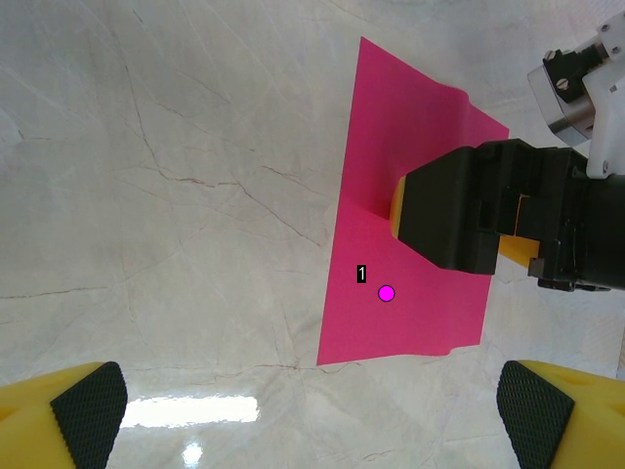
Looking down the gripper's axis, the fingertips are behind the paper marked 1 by 140 millimeters.
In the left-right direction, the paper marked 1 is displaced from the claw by 51 millimeters to the right.
